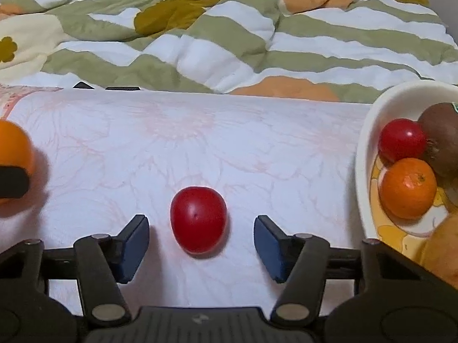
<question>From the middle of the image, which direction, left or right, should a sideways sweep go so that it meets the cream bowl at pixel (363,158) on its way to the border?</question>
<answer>Right</answer>
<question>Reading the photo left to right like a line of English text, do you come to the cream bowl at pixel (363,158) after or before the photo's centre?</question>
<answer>After</answer>
